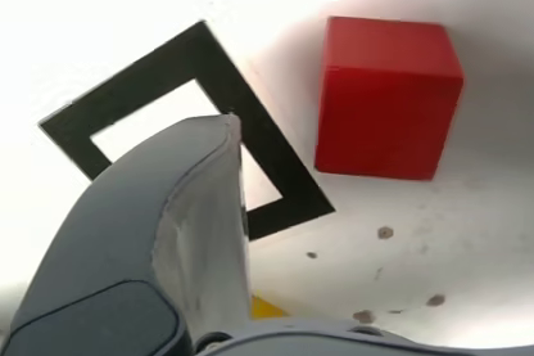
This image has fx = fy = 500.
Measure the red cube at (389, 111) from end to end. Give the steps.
Real size ≈ 5.3 cm
Edges: (384, 176), (397, 22)
Apparent size = √((397 - 384)² + (176 - 22)²) = 155 px
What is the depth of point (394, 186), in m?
0.220
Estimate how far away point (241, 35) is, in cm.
19.0
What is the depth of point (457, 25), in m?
0.174
